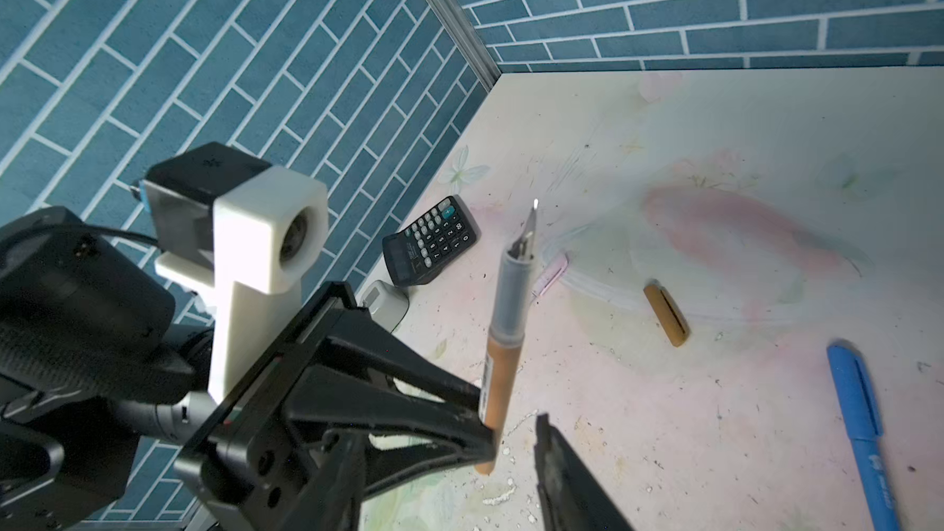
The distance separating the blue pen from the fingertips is 32 cm.
